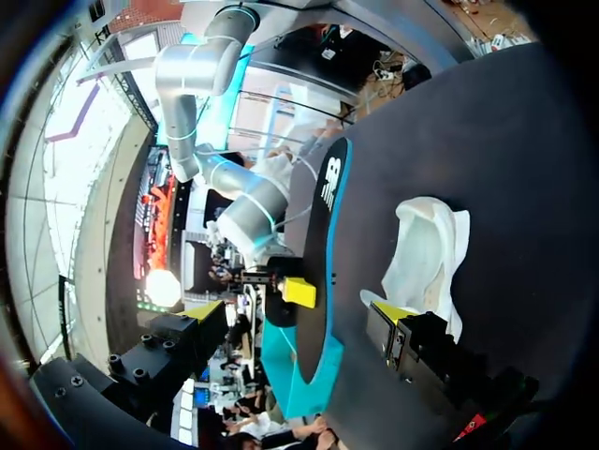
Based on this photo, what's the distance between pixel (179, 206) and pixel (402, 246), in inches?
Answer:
about 295.4 in
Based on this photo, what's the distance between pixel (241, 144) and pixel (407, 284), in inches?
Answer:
about 161.3 in
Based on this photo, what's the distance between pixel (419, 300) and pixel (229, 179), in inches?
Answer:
about 19.4 in
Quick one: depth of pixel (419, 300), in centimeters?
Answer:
about 26.3 cm
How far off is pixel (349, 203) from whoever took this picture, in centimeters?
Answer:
about 53.7 cm
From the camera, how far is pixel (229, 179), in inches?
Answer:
about 18.8 in
